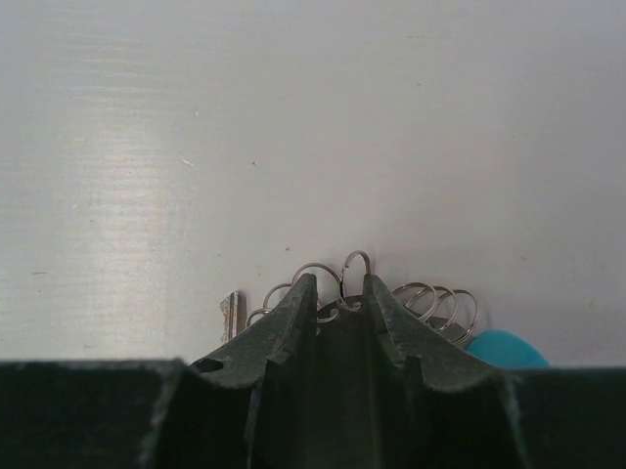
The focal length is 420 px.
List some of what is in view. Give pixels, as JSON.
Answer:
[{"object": "keyring", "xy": [503, 347]}]

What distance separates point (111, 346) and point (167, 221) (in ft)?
0.167

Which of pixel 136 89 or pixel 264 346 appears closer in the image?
pixel 264 346

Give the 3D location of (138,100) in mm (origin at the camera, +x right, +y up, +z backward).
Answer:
(-71, 55, -176)

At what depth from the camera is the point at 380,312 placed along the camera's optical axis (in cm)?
11.3

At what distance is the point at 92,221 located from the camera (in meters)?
0.169

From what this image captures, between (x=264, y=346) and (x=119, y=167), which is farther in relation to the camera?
(x=119, y=167)

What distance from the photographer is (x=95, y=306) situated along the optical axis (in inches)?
6.48

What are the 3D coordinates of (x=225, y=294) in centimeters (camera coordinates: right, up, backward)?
(-3.3, -2.3, -16.5)

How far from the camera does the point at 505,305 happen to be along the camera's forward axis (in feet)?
0.534

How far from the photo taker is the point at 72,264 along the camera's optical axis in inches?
6.58

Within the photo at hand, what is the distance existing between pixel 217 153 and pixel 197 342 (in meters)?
0.074

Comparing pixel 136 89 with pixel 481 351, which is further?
pixel 136 89

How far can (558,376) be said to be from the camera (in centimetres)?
3.2

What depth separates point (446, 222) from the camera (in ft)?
0.550

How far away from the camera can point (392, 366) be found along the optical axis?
82mm

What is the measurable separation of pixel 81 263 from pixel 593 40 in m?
0.236
